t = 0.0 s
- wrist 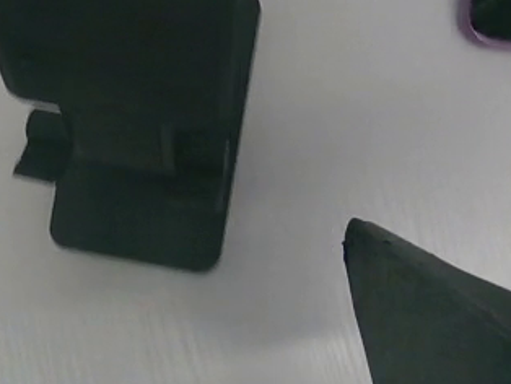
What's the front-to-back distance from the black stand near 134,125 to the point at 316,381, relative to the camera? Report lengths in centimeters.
Roughly 6.9 cm.
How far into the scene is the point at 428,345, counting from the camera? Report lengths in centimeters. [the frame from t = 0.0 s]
Roughly 10.9 cm.
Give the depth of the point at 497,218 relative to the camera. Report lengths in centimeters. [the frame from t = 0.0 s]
Roughly 25.6 cm.
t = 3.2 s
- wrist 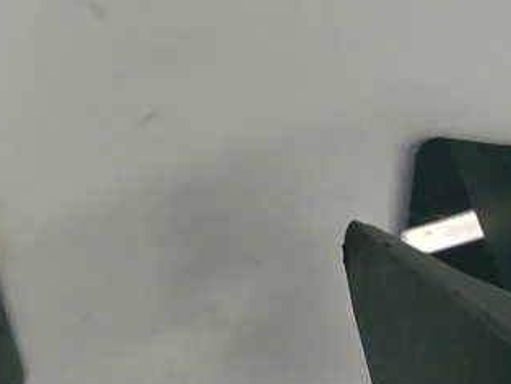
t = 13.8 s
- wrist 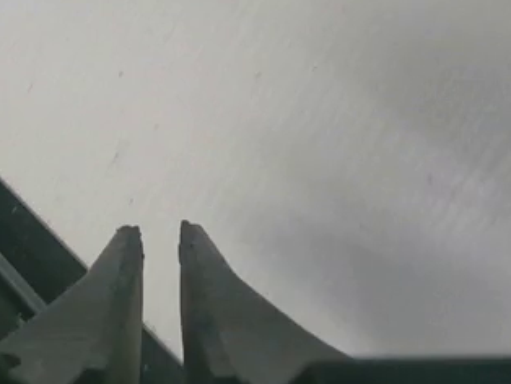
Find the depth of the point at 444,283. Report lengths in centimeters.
Roughly 20.1 cm.
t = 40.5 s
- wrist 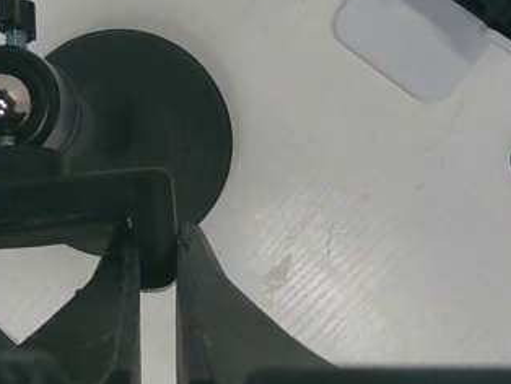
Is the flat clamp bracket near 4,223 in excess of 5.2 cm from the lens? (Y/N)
Y.
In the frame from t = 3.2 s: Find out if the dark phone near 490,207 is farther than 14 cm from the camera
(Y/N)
Y.
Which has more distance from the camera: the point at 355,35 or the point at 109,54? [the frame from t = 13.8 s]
The point at 109,54.
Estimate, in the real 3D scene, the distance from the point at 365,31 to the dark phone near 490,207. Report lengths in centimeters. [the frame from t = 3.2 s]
Roughly 10.3 cm.
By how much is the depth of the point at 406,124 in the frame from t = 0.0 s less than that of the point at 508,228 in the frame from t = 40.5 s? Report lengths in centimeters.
6.9 cm.
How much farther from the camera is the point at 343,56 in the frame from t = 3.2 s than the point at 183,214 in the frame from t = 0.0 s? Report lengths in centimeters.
7.4 cm.
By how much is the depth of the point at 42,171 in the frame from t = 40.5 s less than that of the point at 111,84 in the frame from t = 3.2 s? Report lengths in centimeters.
19.0 cm.
